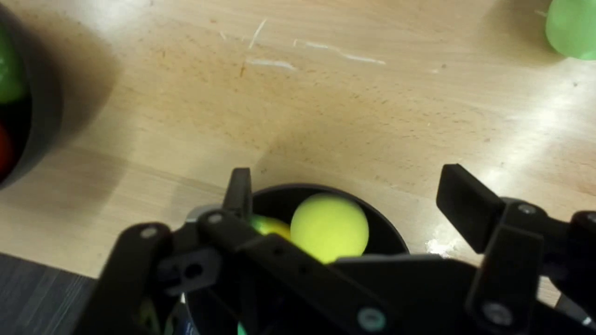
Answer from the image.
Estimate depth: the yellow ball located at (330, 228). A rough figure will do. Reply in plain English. Seen from the camera, the yellow ball located at (330, 228) lies at a depth of 254 millimeters.
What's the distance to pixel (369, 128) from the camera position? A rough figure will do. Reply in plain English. Relative to the camera, pixel (369, 128) sits at a depth of 292 millimeters.
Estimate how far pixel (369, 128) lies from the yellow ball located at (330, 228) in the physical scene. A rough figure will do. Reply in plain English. The distance of the yellow ball located at (330, 228) from pixel (369, 128) is about 95 millimeters.
